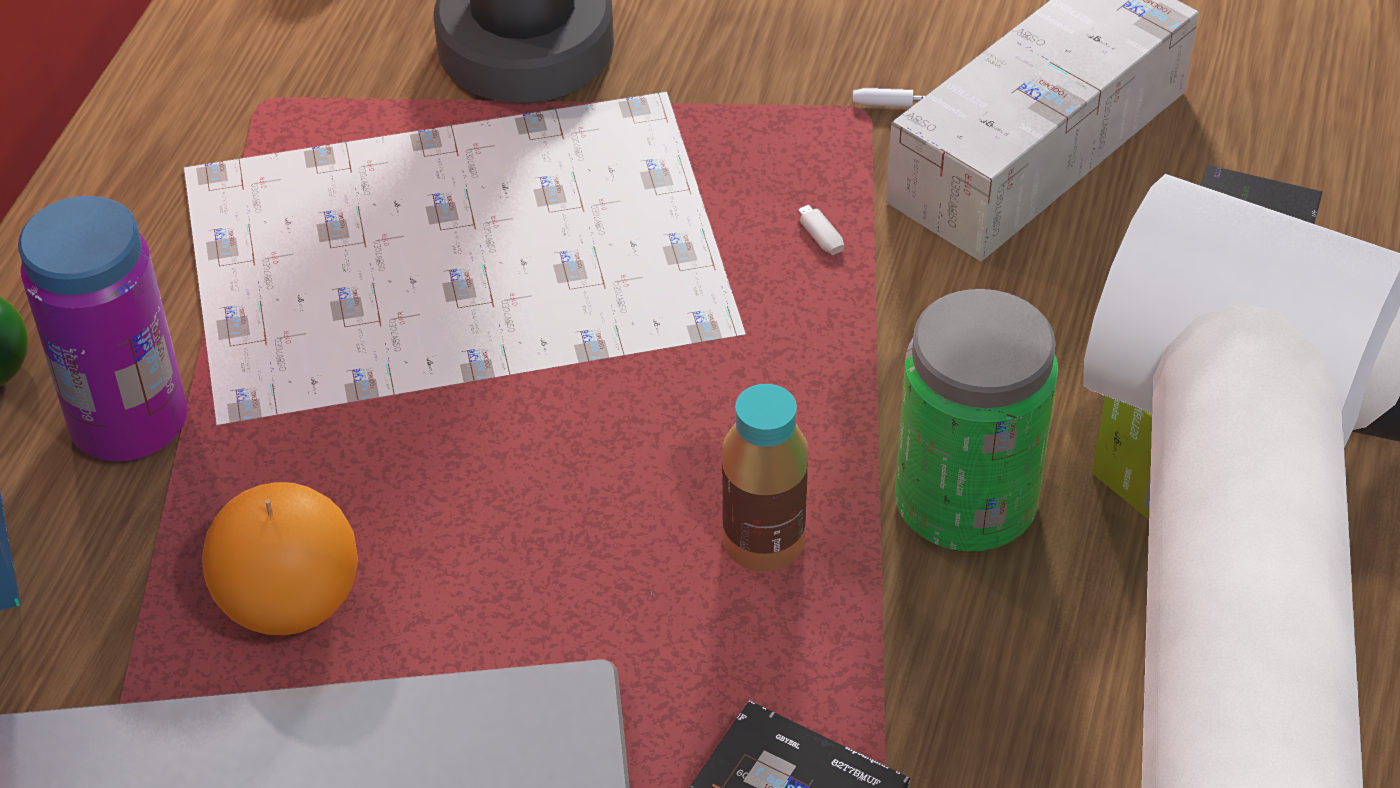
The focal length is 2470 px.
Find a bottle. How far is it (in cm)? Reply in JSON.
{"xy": [764, 481], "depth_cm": 122.3}
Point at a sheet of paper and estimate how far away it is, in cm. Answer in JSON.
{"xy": [452, 256], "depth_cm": 143.1}
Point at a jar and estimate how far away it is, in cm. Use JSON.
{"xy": [102, 327], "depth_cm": 124.7}
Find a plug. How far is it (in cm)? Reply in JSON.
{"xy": [821, 230], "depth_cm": 143.2}
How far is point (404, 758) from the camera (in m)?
1.189
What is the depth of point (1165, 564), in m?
0.845
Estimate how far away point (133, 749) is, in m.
1.194
